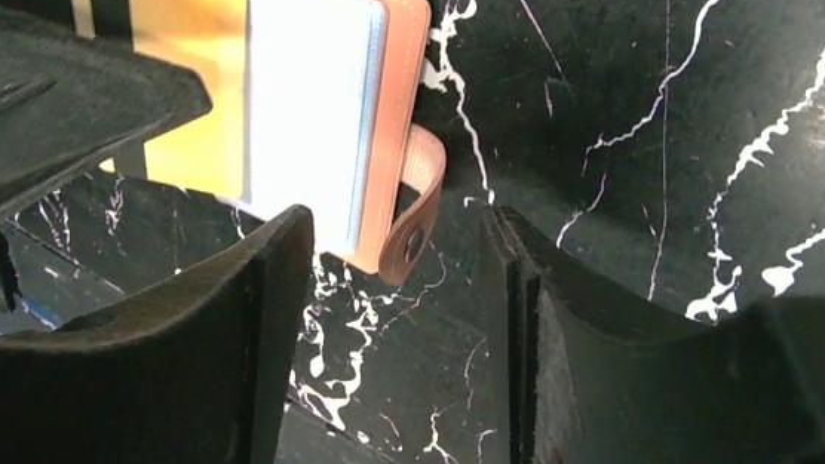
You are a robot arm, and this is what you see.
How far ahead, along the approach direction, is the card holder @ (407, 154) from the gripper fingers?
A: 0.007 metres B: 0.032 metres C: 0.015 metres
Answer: B
